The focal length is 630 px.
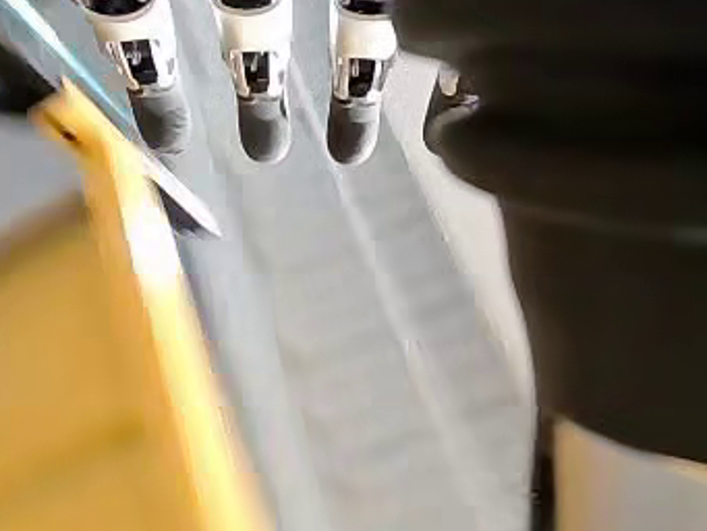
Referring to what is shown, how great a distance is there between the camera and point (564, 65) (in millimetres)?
52

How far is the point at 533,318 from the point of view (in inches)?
2.54

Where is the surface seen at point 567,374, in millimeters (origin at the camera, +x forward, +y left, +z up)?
(62, -20, -10)

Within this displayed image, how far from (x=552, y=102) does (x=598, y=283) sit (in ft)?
0.052

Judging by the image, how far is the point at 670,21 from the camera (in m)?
0.045

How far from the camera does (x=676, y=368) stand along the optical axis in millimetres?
54

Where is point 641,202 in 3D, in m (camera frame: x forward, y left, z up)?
(0.050, -0.022, 0.005)

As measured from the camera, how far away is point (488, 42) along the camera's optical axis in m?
0.057

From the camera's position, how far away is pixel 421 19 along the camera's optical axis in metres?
0.064

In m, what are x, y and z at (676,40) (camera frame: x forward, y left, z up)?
(0.046, -0.022, 0.016)

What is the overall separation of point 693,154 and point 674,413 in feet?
0.071

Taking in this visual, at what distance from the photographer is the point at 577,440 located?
0.209ft

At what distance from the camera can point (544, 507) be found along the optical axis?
7.3 centimetres

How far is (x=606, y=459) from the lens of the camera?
0.061 m

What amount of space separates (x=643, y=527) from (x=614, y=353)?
0.017 meters

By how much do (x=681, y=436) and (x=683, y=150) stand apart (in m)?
0.024
